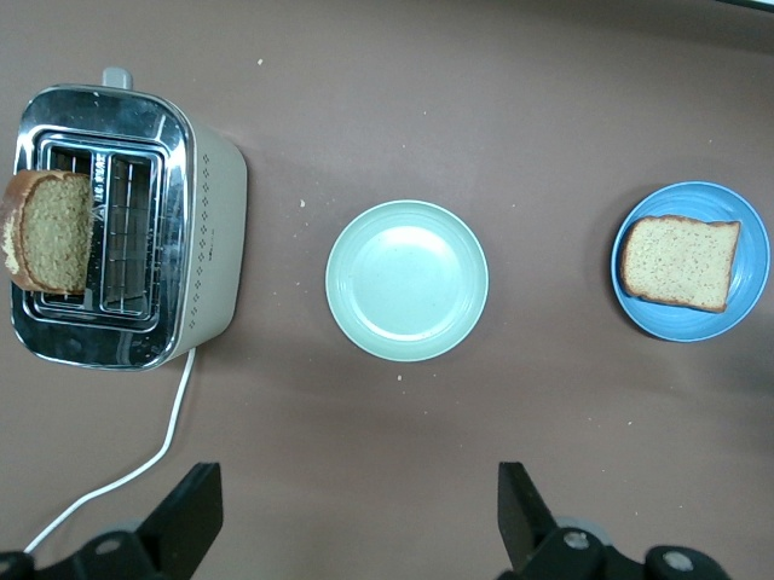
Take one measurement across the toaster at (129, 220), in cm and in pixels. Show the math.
Physical size ≈ 24.4 cm
Edge pixels: (124, 369), (134, 90)
Size in the image = sqrt((134 - 124)^2 + (369 - 90)^2) = 279 px
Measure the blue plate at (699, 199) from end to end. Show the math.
Physical size ≈ 20.3 cm
Edge pixels: (633, 319), (748, 204)
Size in the image = sqrt((748 - 633)^2 + (319 - 204)^2) = 163 px
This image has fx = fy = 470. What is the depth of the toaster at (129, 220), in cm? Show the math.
Distance = focal length * physical size / size in the image = 470 * 24.4 / 279 = 41.1 cm
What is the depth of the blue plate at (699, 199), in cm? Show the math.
Distance = focal length * physical size / size in the image = 470 * 20.3 / 163 = 58.5 cm
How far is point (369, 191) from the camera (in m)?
0.585
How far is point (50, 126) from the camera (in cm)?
39.5
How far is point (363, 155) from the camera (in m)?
0.580
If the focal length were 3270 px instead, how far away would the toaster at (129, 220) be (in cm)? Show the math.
Distance = focal length * physical size / size in the image = 3270 * 24.4 / 279 = 286.0 cm
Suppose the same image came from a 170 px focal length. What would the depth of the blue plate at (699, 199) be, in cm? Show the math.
Distance = focal length * physical size / size in the image = 170 * 20.3 / 163 = 21.2 cm
